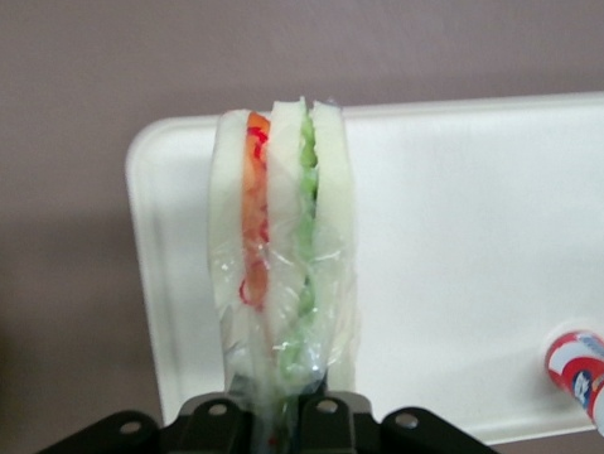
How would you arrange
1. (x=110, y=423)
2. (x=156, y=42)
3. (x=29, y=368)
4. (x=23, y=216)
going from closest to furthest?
(x=110, y=423) → (x=156, y=42) → (x=23, y=216) → (x=29, y=368)

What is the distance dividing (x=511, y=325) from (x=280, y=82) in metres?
0.253

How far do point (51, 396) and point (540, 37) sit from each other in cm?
43.1

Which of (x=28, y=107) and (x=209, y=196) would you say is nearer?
(x=209, y=196)

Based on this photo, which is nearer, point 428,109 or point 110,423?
point 110,423

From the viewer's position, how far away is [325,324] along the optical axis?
134mm

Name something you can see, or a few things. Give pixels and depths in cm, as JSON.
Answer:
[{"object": "sandwich", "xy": [279, 265], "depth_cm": 13.6}]

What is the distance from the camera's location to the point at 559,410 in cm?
39.1

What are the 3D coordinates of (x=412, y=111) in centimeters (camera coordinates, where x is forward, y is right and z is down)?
(33.3, 7.8, -8.1)

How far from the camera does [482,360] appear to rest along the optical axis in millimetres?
377

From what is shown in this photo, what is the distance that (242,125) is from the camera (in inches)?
6.11

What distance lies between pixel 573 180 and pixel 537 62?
0.303ft

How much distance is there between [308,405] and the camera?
0.123m

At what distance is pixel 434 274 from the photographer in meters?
0.359

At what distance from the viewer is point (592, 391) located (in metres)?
0.324

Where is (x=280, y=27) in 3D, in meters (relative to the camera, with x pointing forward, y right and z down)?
(0.319, -0.014, -0.132)

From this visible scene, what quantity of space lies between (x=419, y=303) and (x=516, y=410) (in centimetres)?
12.9

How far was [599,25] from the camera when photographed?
0.326 meters
